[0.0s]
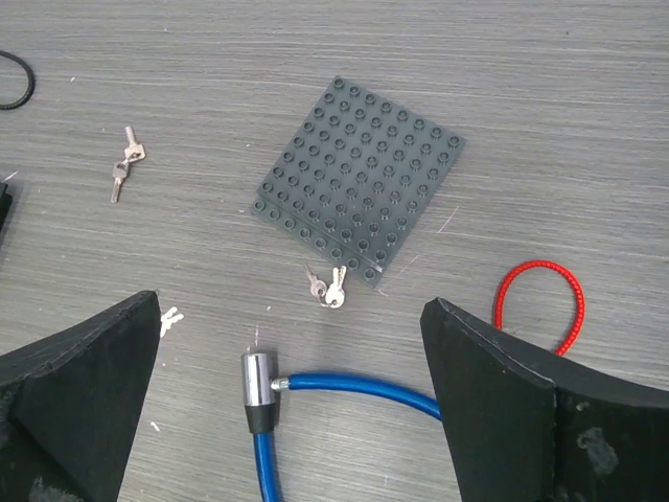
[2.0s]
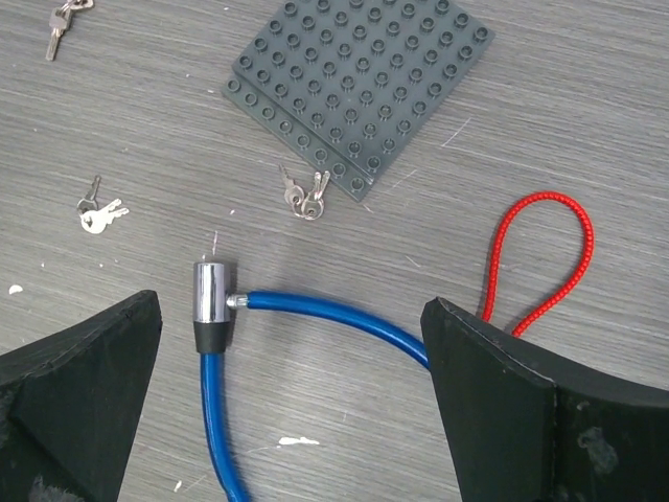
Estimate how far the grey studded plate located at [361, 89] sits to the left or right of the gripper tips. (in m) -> Around 0.044 metres right.
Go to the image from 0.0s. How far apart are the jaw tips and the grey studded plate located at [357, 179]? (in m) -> About 0.241 metres from the grey studded plate located at [357, 179].
